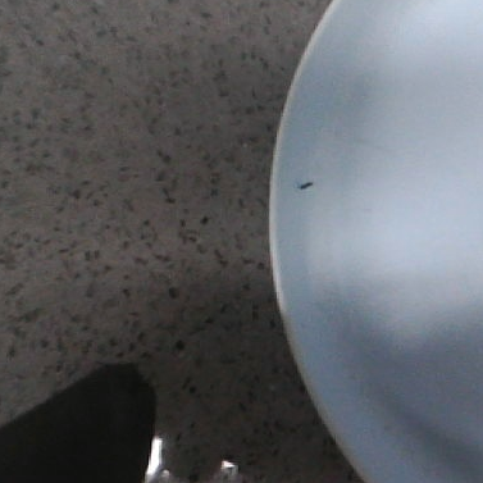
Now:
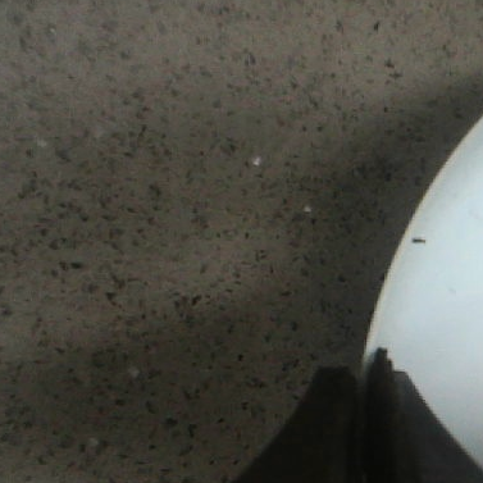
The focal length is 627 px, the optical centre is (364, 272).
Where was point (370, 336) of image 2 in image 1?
moved
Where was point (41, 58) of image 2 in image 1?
out of view
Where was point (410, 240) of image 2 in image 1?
moved
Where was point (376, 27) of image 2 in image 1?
out of view
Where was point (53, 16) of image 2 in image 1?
out of view
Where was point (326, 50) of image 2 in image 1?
out of view
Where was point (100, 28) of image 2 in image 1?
out of view
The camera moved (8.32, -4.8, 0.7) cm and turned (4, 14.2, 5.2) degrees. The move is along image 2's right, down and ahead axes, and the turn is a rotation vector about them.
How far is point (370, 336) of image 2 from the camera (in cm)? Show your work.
Same point in image 1: it moved, so can't triangulate
Depth by eye ≈ 14.0 cm
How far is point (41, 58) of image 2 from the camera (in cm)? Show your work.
Same point in image 1: out of view, so can't triangulate
Depth by eye ≈ 17.7 cm
